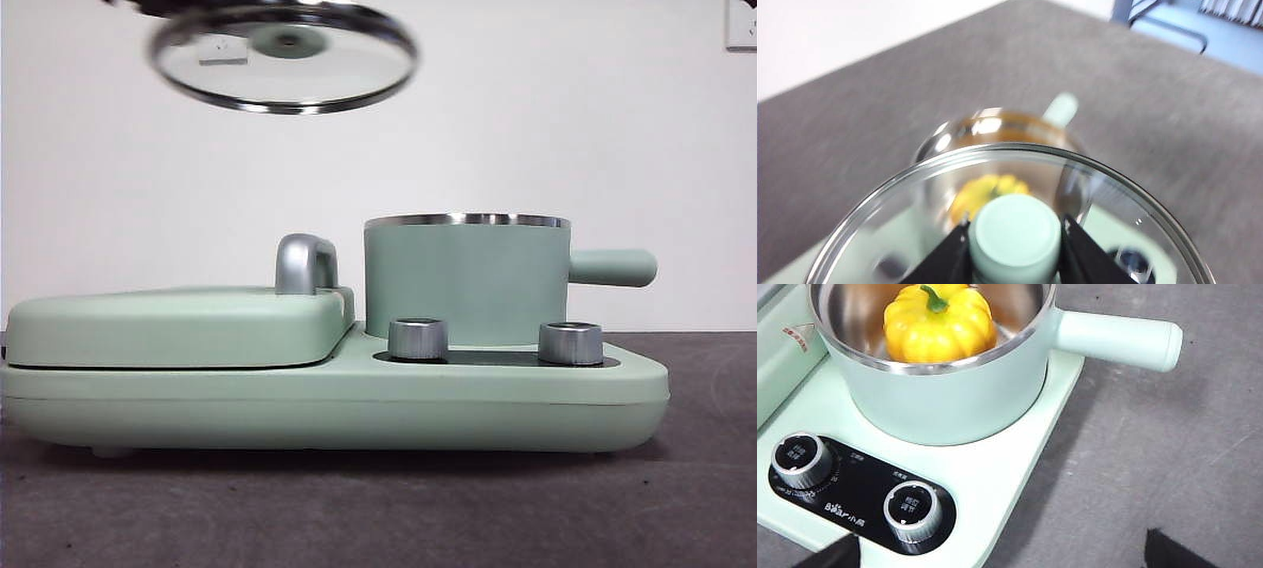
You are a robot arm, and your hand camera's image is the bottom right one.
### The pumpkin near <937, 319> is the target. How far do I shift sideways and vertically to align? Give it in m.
left 0.044; up 0.024

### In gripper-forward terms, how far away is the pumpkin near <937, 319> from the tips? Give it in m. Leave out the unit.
0.233

